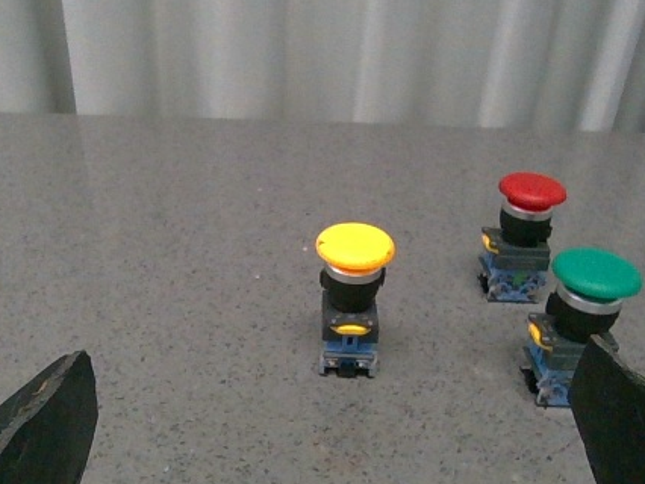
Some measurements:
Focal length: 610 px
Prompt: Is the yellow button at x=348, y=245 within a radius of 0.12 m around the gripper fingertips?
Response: no

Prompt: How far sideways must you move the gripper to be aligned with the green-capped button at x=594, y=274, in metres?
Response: right by 0.137 m

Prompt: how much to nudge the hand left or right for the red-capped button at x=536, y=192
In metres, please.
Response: right by 0.145 m

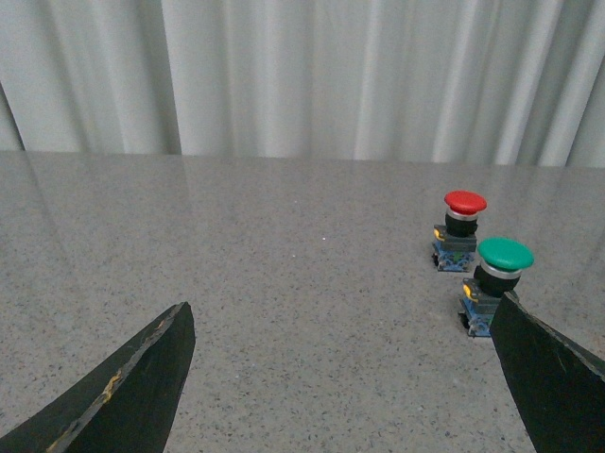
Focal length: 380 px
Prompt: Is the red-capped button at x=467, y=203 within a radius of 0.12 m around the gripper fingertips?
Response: no

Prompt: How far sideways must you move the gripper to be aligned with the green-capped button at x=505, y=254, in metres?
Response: right by 0.137 m

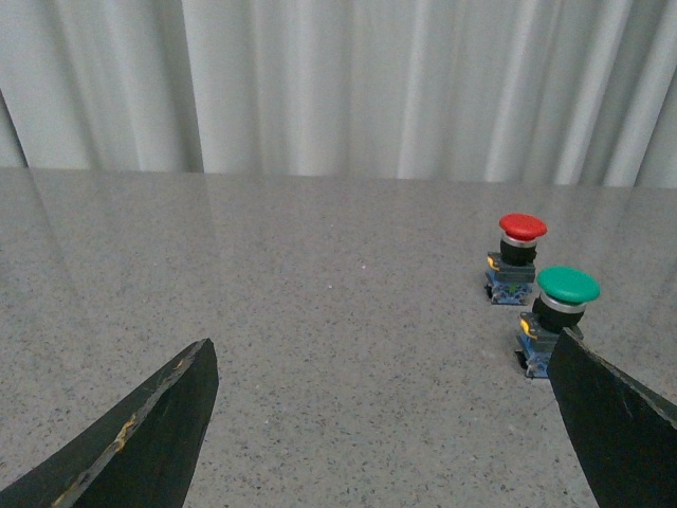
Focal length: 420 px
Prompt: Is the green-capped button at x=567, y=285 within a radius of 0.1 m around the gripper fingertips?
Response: no

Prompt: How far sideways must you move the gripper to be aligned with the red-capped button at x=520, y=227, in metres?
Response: right by 0.142 m

